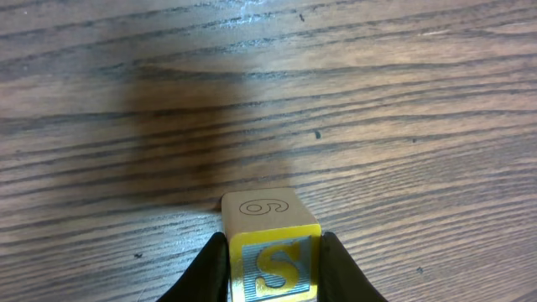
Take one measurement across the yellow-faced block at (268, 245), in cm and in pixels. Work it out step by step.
True size: about 2.8 cm
Edge pixels: (229, 249), (319, 242)
Size in the image = sqrt((319 - 229)^2 + (249 - 242)^2) = 90 px
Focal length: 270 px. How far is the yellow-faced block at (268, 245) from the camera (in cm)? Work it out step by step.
Depth = focal length * true size / size in the image = 270 * 2.8 / 90 = 8.4 cm
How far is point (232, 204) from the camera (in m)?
0.10
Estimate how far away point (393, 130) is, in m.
0.12
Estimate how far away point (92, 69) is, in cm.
8.6
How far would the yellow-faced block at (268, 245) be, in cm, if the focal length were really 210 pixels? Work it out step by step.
Depth = focal length * true size / size in the image = 210 * 2.8 / 90 = 6.5 cm
